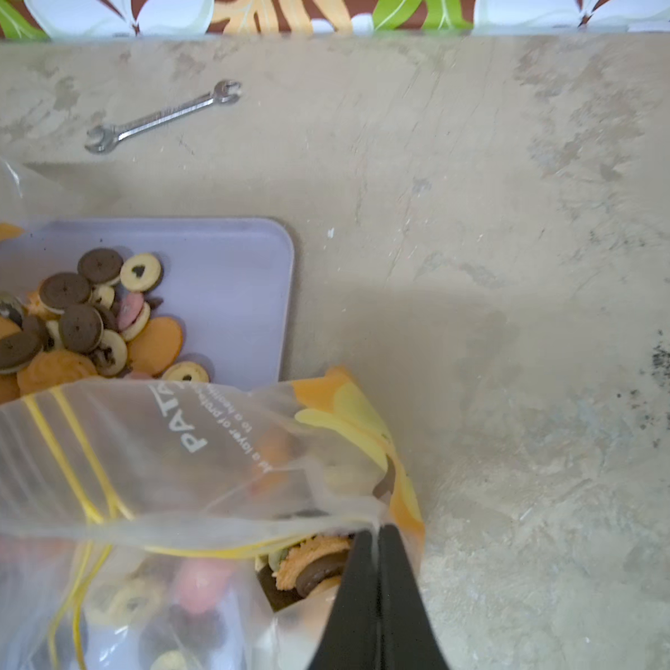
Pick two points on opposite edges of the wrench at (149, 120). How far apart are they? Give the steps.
Real span ≈ 15.7 cm
Edge pixels: (85, 146), (240, 85)
Span in pixels = √((240 − 85)² + (146 − 85)²) = 167 px
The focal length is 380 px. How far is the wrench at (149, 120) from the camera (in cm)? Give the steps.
Depth = focal length × real span / span in pixels = 380 × 15.7 / 167 = 35.7 cm
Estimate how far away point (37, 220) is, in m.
0.29
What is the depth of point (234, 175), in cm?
33.5
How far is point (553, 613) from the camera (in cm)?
21.2
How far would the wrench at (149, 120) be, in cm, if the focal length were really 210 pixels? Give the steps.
Depth = focal length × real span / span in pixels = 210 × 15.7 / 167 = 19.7 cm
